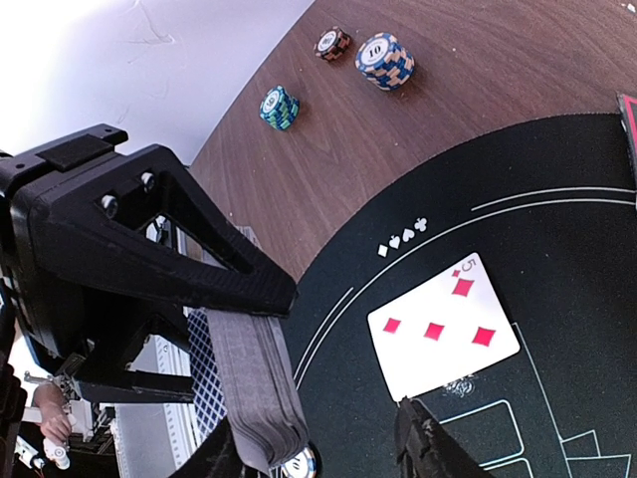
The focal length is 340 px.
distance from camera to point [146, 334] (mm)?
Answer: It's roughly 143 millimeters from the lens.
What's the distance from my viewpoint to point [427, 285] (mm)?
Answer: About 195 millimeters.
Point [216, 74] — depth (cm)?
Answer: Maybe 47.6 centimeters.
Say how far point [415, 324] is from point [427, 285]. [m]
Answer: It comes to 0.024 meters.
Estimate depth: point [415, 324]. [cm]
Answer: Its depth is about 19.4 centimeters.
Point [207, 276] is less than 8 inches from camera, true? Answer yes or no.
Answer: yes
